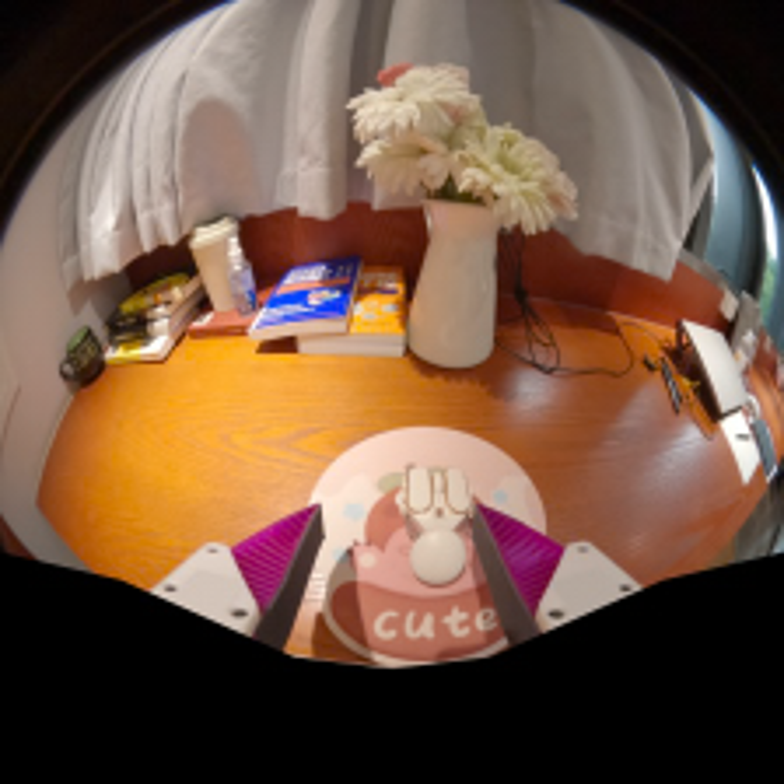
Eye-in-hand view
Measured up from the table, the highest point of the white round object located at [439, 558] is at 3.2 cm.
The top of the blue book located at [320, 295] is 6.3 cm above the table.
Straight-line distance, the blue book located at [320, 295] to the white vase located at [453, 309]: 20.0 cm.
